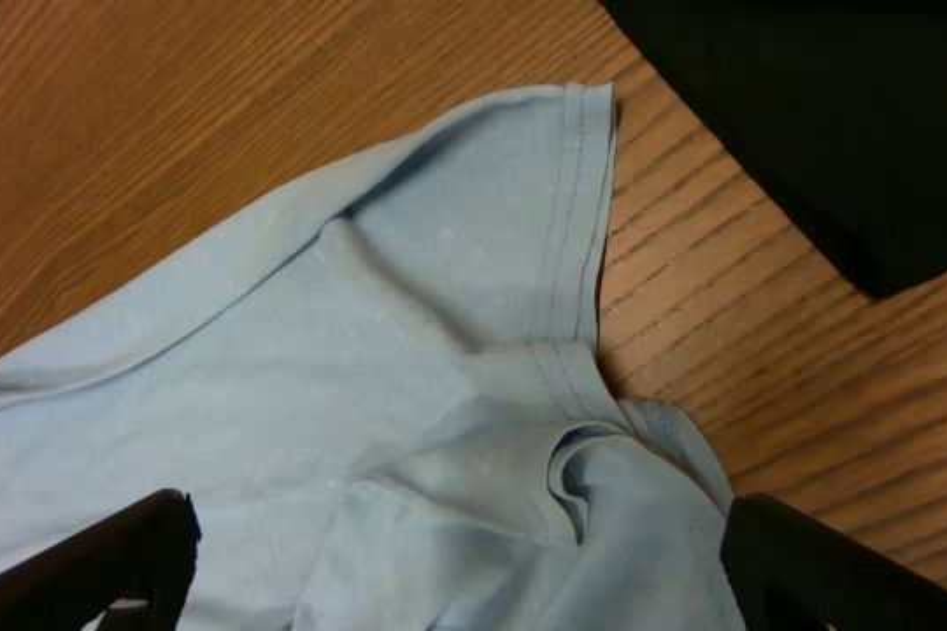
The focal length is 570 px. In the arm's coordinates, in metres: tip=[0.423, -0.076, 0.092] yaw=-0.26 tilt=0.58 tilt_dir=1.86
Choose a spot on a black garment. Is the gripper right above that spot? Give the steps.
Black garment: at (856, 97)
Spot straight below the gripper: (550, 440)
Gap right in the image: about 0.088 m
Gap up in the image: about 0.102 m
Image right, in the arm's axes = (cos(yaw), sin(yaw)) = (cos(-0.26), sin(-0.26)) = (0.966, -0.257)
Image up, in the arm's axes = (-sin(yaw), cos(yaw)) = (0.257, 0.966)
Move = gap right * image right + gap up * image up = 0.088 * (0.966, -0.257) + 0.102 * (0.257, 0.966) = (0.111, 0.076) m
Goal = tip + move = (0.423, -0.076) + (0.111, 0.076) = (0.534, 0.000) m
Length of the move = sqrt(0.111^2 + 0.076^2) = 0.135 m
Lined up (within 0.02 m)? 0.135 >= 0.02, so no
